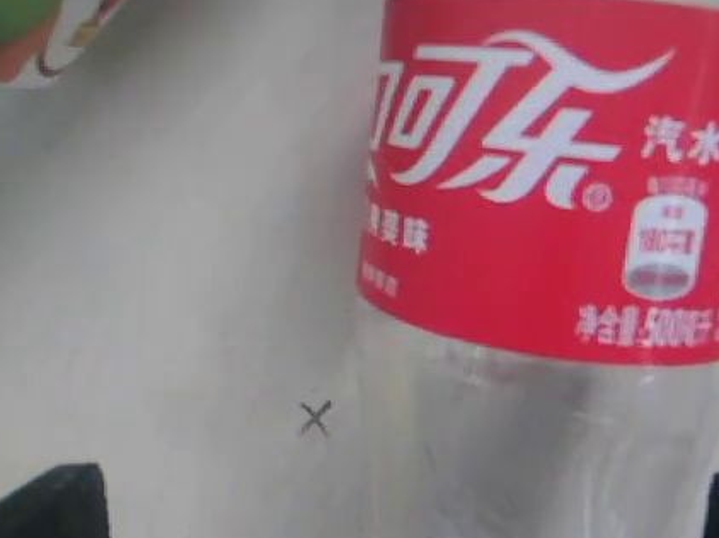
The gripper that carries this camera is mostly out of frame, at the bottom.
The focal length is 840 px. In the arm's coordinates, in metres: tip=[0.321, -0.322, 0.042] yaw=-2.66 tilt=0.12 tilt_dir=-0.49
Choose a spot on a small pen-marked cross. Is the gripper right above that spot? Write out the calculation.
Small pen-marked cross: at (316, 419)
Where the gripper would land: (432, 390)
Offset right in the image ≈ -0.024 m
Offset up in the image ≈ -0.008 m
Image right, in the arm's axes = (cos(yaw), sin(yaw)) = (cos(-2.66), sin(-2.66)) = (-0.886, -0.463)
Image up, in the arm's axes = (-sin(yaw), cos(yaw)) = (0.463, -0.886)
Move = offset right · image right + offset up · image up = -0.024 · (-0.886, -0.463) + (-0.008) · (0.463, -0.886) = (0.018, 0.018) m
Goal = tip + move = (0.321, -0.322) + (0.018, 0.018) = (0.339, -0.304) m
Length of the move = √(0.018² + 0.018²) = 0.025 m
Lined up (within 0.02 m)? 0.025 ≥ 0.02, so no
